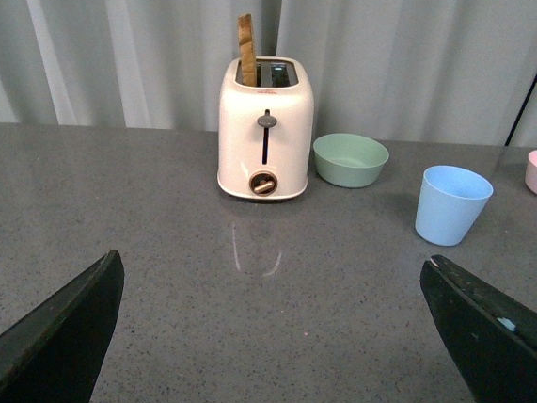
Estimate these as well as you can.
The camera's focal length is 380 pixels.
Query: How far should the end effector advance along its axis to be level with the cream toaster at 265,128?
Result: 37.3 cm or so.
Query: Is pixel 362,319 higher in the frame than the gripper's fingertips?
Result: No.
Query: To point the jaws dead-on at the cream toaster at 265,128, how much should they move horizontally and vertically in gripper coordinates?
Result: Go 3.0 cm right and 10.5 cm down.
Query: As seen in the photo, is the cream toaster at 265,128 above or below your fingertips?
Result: In the photo, the cream toaster at 265,128 is above the fingertips.
